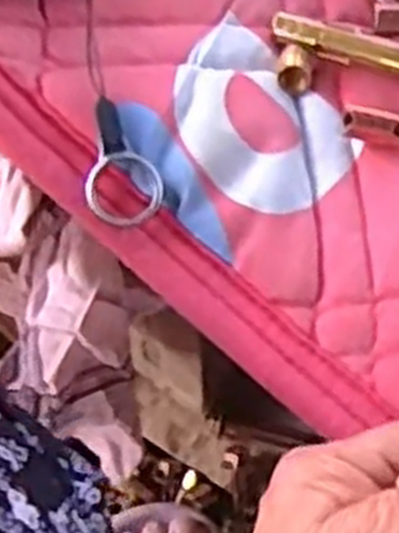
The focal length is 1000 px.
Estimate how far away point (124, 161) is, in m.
0.326
